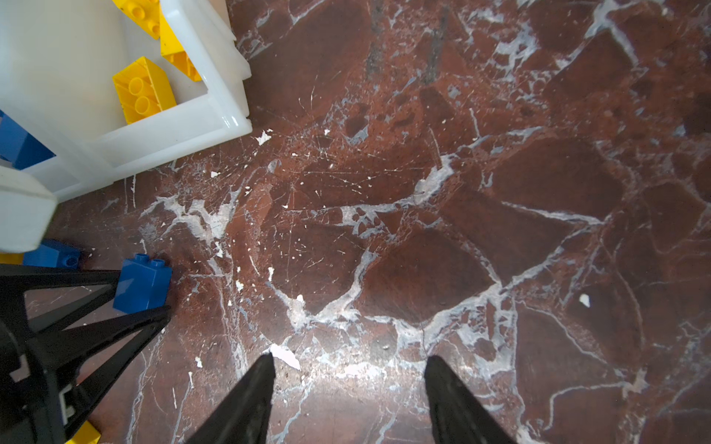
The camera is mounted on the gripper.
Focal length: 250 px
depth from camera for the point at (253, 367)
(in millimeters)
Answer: Roughly 84 mm from the viewpoint.
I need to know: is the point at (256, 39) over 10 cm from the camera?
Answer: yes
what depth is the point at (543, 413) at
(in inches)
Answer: The camera is 6.1 in from the point at (543, 413).
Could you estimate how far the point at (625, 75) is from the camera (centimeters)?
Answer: Depth: 15.6 cm.
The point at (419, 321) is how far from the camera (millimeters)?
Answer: Roughly 172 mm.
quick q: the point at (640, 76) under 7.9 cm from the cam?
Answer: no
